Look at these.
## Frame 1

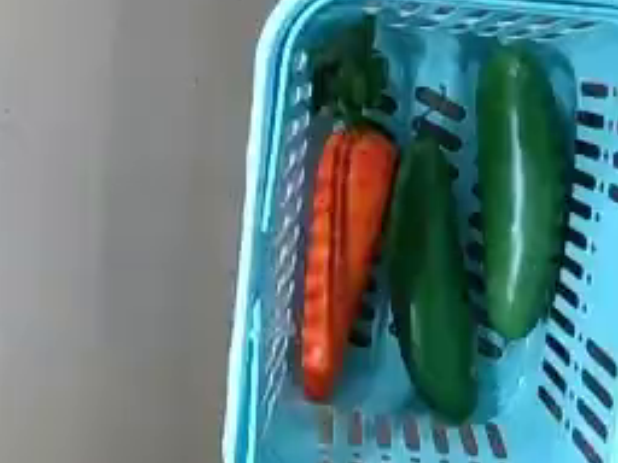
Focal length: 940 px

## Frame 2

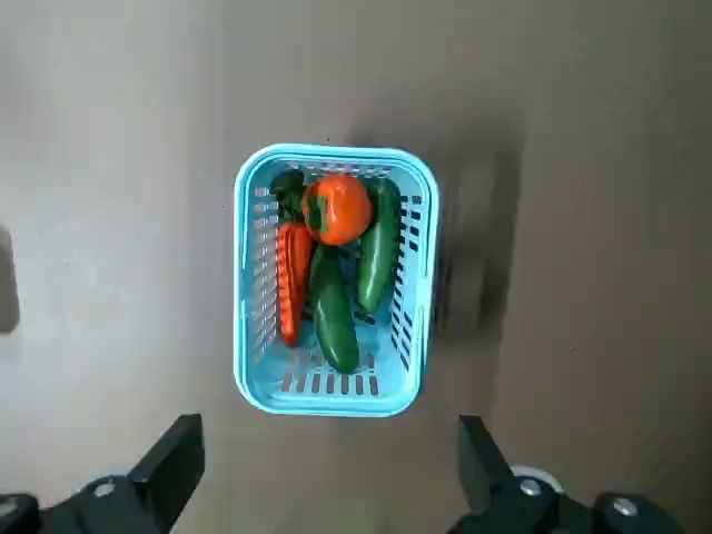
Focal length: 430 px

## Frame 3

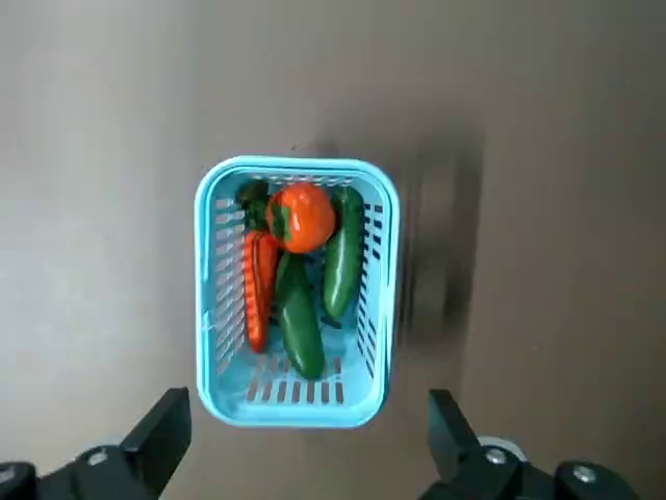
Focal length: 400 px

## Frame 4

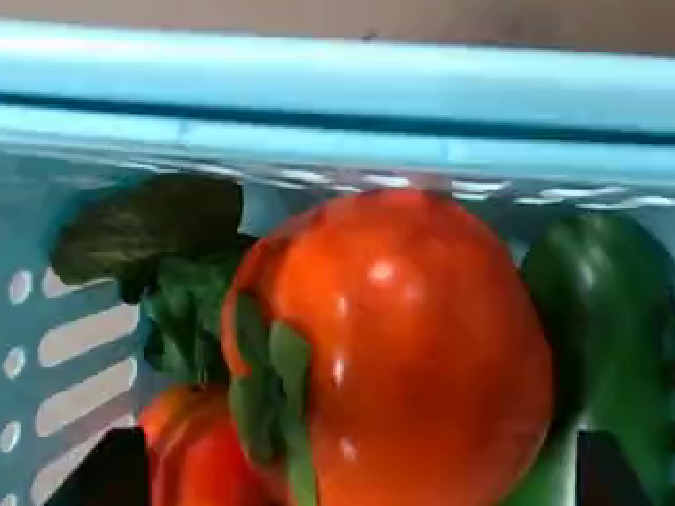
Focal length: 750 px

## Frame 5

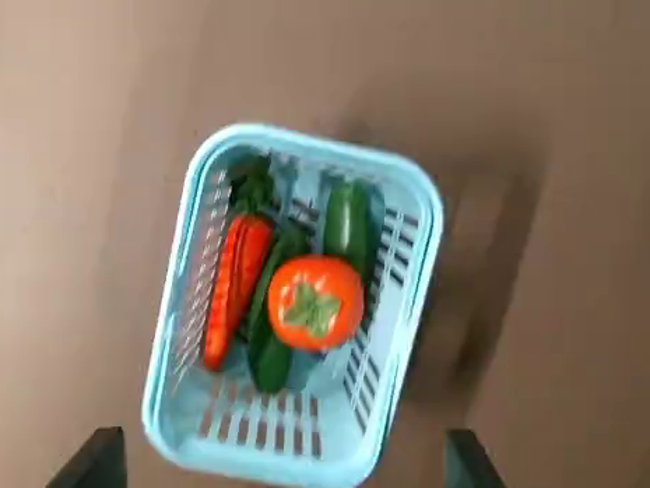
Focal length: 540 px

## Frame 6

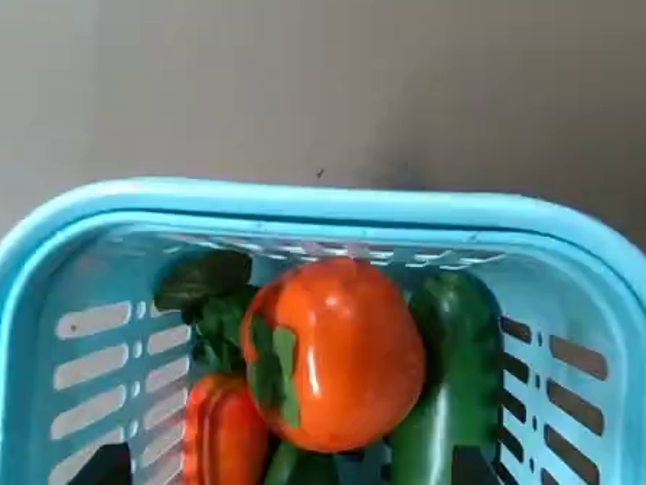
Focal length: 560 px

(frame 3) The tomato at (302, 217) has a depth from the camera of 46.1 cm.
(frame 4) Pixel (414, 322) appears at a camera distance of 15.5 cm.
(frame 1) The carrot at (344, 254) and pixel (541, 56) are 16.3 cm apart.
